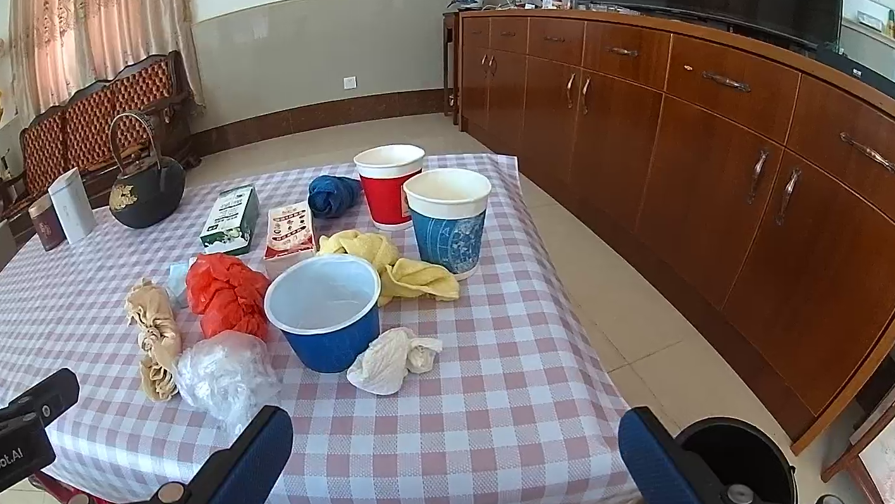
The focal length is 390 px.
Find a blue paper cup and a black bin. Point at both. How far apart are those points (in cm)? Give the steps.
Blue paper cup: at (442, 235), depth ≈ 31.2 cm
Black bin: at (740, 455), depth ≈ 44.4 cm
Difference in the image plane ≈ 54.2 cm
Depth difference = 44.4 - 31.2 = 13.2 cm
Distance = √(difference in the image plane² + depth difference²) = √(54.2² + 13.2²) = 55.8 cm
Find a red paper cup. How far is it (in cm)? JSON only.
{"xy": [386, 166], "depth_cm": 36.2}
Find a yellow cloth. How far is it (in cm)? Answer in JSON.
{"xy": [403, 278], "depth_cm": 31.9}
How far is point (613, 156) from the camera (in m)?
1.078
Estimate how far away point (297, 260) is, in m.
0.333
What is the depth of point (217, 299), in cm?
25.8
